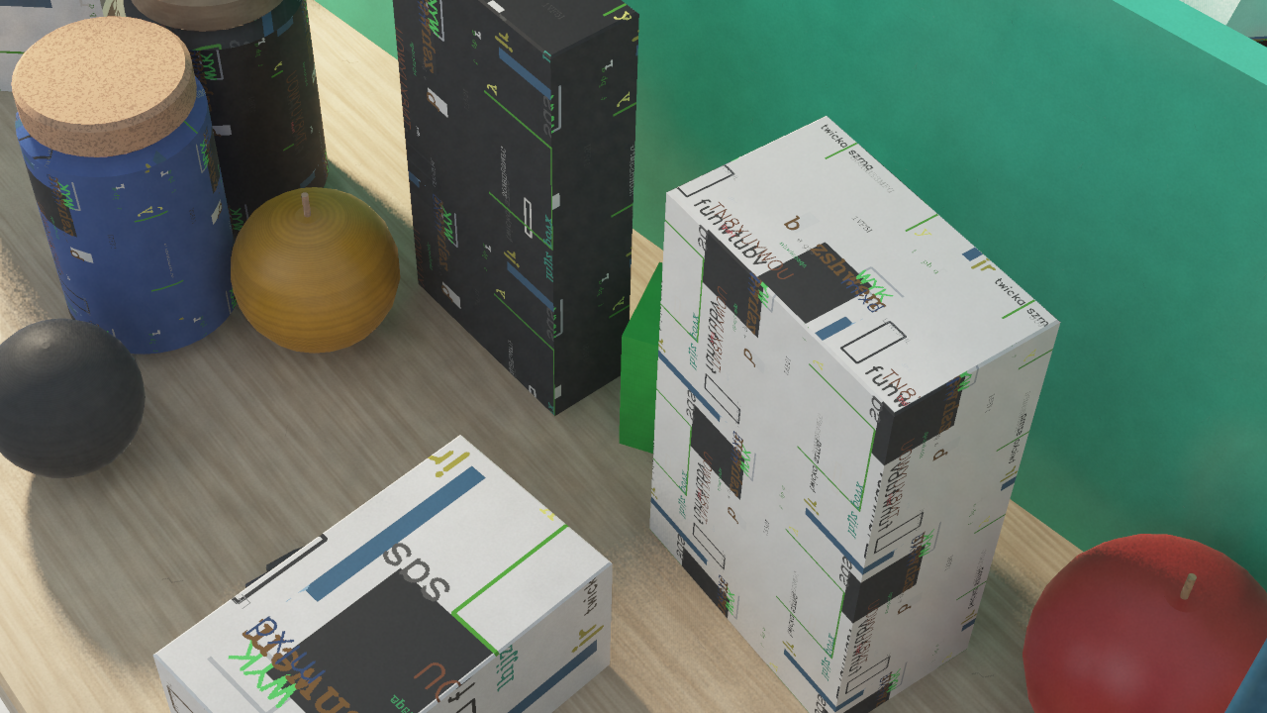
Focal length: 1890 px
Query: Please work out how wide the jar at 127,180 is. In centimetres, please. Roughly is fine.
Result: 6 centimetres.
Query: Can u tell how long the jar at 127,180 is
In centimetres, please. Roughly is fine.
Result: 13 centimetres.
